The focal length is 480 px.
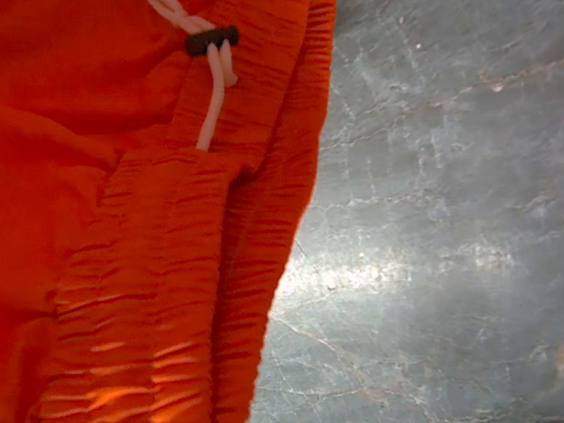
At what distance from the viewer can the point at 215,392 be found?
101mm

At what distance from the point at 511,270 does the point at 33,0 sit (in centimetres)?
27.3

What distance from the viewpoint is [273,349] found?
318 mm

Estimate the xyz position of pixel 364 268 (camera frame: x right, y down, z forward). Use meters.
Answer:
(0.045, 0.032, 0.294)

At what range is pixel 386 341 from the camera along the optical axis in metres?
0.307

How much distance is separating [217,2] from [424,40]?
11.7 centimetres

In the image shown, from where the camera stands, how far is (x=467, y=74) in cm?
25.9

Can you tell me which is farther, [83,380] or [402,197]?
[402,197]

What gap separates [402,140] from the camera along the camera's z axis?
0.271 m

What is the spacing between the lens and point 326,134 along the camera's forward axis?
0.273 m

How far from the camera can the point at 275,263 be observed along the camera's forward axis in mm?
135

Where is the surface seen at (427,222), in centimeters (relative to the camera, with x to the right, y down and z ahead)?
(7.5, 0.7, 28.3)

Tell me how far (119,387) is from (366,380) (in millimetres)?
240

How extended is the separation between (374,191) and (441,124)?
0.044m

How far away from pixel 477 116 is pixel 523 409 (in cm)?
16.5

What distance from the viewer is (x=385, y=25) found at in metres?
0.255

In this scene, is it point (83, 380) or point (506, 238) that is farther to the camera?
point (506, 238)

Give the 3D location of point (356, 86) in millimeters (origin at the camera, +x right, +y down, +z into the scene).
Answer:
(35, -59, 265)

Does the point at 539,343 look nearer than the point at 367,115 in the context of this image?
No

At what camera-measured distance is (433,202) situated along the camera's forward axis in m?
0.279

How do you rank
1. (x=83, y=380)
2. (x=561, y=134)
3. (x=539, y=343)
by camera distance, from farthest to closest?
(x=539, y=343) → (x=561, y=134) → (x=83, y=380)

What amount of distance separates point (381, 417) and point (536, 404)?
0.084m

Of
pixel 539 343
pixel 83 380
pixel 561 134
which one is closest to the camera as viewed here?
pixel 83 380
